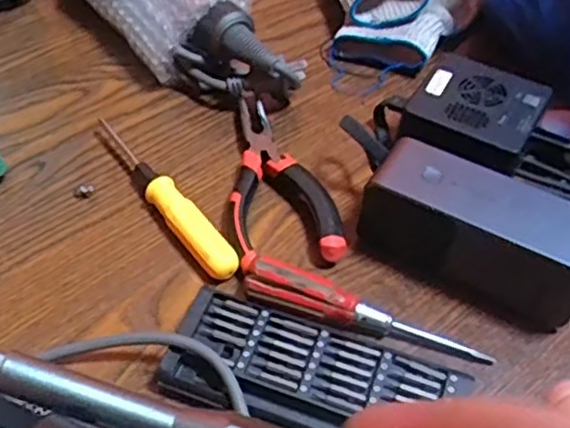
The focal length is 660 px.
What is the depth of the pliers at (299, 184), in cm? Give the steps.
Edge pixels: (249, 93), (249, 253)
True size parallel to the image plane ≈ 10.6 cm
Size in pixels = 253 - 93 = 160 px
Depth = focal length * true size / size in pixels = 660 * 10.6 / 160 = 43.7 cm
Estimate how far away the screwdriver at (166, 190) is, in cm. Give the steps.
Edge pixels: (99, 120), (234, 274)
True size parallel to the image plane ≈ 13.3 cm
Size in pixels = sqrt((234 - 99)^2 + (274 - 120)^2) = 205 px
Depth = focal length * true size / size in pixels = 660 * 13.3 / 205 = 42.8 cm
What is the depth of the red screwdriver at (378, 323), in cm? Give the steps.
Edge pixels: (243, 275), (494, 359)
True size parallel to the image plane ≈ 14.8 cm
Size in pixels = sqrt((494 - 243)^2 + (359 - 275)^2) = 265 px
Depth = focal length * true size / size in pixels = 660 * 14.8 / 265 = 36.9 cm
